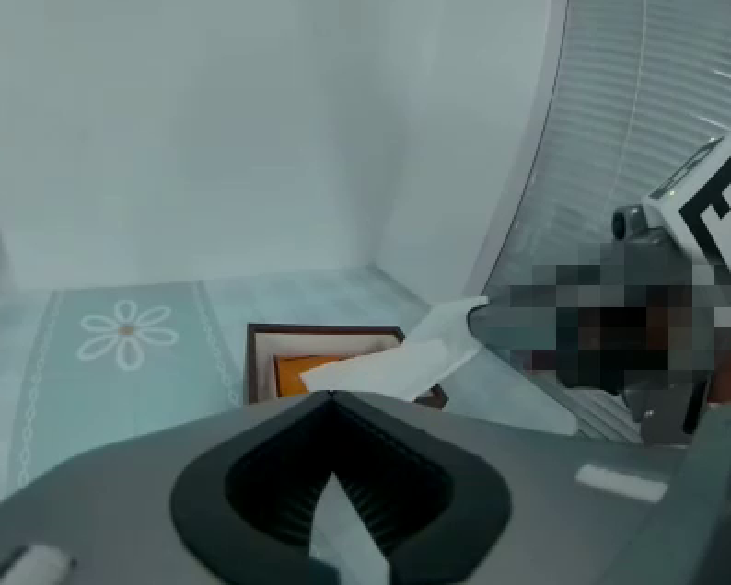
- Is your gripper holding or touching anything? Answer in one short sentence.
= There is a piece of thin white material between the dark jaws at the bottom of the view.
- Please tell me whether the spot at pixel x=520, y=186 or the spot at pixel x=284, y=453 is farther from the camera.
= spot at pixel x=520, y=186
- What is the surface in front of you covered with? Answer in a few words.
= A pale blue-green flower-patterned covering
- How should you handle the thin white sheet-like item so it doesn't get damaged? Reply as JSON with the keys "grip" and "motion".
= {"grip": "light pinch", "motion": "slow and smooth, without sudden tugs"}
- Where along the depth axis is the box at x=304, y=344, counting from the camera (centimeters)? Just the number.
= 33.6
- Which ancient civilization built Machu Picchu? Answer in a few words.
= The Inca
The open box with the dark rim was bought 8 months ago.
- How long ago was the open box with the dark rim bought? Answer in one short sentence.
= It was bought 8 months ago.
